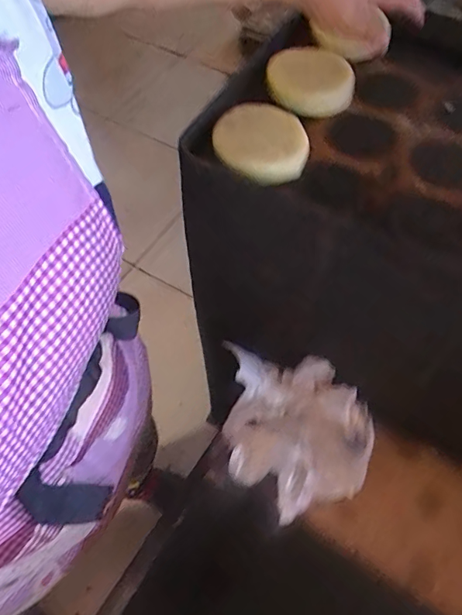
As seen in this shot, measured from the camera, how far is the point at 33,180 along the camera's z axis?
23.1 cm

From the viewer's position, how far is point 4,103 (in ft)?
0.704

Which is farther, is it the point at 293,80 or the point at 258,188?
the point at 293,80

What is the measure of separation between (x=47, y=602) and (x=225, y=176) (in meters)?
1.124

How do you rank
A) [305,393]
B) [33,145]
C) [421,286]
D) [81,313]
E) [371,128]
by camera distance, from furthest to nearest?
[305,393] → [371,128] → [421,286] → [81,313] → [33,145]

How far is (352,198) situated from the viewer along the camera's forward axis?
1.438 feet

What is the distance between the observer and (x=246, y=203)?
46.4 cm

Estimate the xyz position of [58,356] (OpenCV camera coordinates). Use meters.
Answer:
(-0.096, 0.028, 0.252)

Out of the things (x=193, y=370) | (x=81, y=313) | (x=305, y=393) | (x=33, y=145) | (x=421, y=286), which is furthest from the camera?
(x=193, y=370)

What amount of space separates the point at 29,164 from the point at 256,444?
460 millimetres

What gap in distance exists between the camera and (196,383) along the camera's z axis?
1378 mm

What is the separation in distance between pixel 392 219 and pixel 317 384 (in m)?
0.272

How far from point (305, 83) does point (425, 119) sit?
0.456ft

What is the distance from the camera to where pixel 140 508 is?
111.4 centimetres

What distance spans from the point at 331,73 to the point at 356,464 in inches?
17.69

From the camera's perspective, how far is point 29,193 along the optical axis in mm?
230

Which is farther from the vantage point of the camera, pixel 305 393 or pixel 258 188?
pixel 305 393

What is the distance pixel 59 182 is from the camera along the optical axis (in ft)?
0.800

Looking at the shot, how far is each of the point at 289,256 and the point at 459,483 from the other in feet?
1.213

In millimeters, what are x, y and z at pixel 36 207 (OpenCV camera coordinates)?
(-101, -51, 233)

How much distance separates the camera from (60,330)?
25.0cm

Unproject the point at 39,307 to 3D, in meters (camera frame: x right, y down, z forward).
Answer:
(-0.101, 0.000, 0.238)
